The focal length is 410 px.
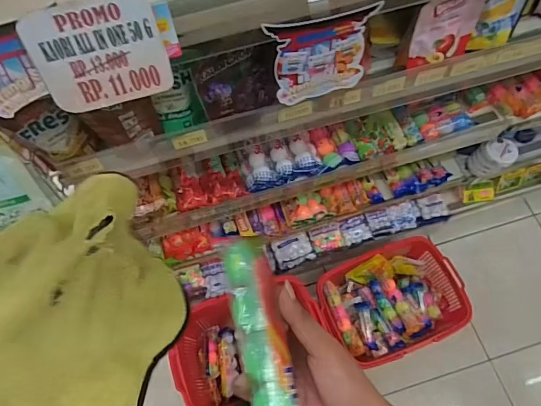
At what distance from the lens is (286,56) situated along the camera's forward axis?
43.9 cm

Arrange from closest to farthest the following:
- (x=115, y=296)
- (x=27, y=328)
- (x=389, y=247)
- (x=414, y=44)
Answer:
(x=27, y=328)
(x=115, y=296)
(x=414, y=44)
(x=389, y=247)

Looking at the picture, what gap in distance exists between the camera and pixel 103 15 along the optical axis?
407 mm

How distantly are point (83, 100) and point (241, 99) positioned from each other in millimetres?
237

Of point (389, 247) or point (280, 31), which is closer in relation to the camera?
point (280, 31)

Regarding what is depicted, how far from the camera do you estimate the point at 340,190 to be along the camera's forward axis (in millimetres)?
1116

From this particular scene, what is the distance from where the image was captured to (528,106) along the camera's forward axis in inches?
35.69

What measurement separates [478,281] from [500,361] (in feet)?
0.81

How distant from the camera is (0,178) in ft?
1.57

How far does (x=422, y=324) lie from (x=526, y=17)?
0.77 m

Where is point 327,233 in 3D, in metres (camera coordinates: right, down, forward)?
(0.174, 0.094, 1.251)

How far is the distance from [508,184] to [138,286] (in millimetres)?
1375

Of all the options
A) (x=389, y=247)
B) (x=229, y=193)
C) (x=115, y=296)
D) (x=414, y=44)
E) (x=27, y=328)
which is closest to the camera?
(x=27, y=328)

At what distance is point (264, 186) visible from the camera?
83.6 centimetres

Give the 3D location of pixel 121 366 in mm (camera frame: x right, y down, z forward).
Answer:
(-114, 125, 311)

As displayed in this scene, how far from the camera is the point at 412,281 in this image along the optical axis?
4.215 feet

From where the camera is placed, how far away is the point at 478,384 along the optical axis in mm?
1257

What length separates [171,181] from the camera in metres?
0.88

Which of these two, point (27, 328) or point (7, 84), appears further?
point (7, 84)

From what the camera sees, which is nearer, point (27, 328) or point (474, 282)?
point (27, 328)

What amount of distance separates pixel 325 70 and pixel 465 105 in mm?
601

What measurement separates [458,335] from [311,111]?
1.02m

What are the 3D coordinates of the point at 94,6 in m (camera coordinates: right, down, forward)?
(-0.172, -0.192, 0.400)
